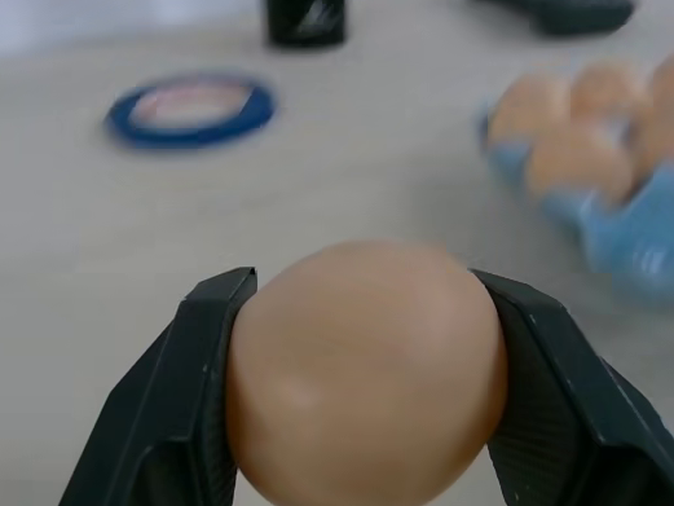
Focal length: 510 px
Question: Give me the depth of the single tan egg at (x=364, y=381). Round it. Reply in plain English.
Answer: Maybe 3 inches.

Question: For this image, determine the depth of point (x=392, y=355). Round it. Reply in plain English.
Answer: I'd say 3 inches.

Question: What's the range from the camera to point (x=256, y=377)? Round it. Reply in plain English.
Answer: That's 3 inches.

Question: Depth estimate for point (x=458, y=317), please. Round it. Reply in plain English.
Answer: Estimated at 3 inches.

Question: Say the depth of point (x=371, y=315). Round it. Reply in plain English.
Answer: The depth is 3 inches.

